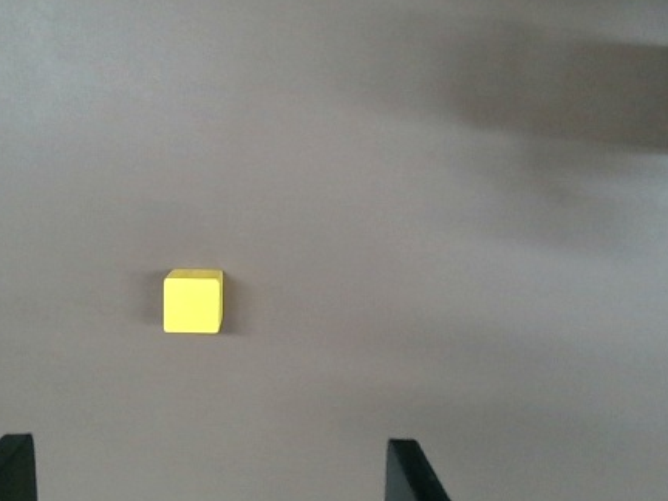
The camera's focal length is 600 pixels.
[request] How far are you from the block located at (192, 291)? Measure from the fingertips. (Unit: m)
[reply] approximately 0.369 meters
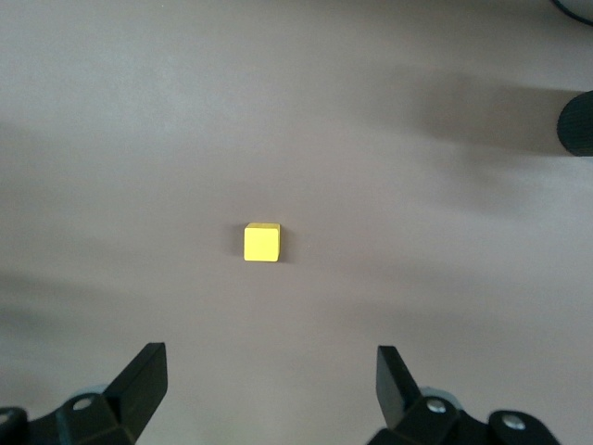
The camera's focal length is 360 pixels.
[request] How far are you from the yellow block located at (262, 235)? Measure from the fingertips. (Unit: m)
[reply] approximately 0.367 meters
